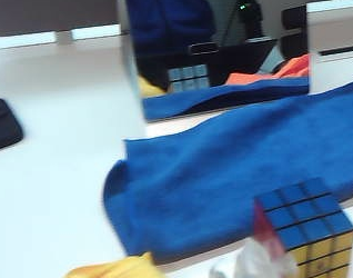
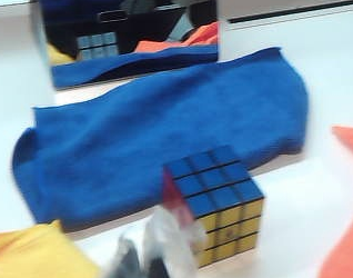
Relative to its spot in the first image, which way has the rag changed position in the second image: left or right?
left
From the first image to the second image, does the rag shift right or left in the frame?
left
